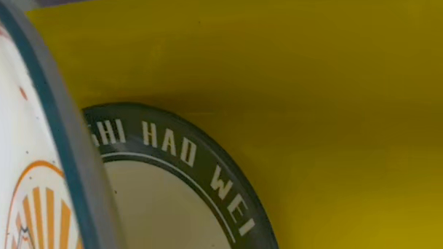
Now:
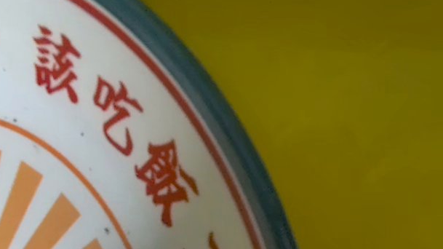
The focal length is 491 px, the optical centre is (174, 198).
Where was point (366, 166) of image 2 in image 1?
[341, 223]
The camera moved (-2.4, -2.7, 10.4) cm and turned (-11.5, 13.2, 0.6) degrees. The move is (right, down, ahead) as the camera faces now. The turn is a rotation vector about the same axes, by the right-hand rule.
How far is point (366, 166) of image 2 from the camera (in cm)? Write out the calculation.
In image 1: (341, 223)
Lens distortion: small
With the camera's turn undone = (341, 223) rotated by (11.5, -13.2, -0.6) degrees = (222, 124)
Shift in x = 222 - 366 = -144 px
Pixels from centre = 222 - 174 = 48 px
Depth = (focal length * move right - pixels from centre * move ahead) / shift = (491 * (-2.4) - 48 * 10.4) / (-144) = (-1178.4 - 499.2) / (-144) = -1677.6 / (-144) = 11.6 cm
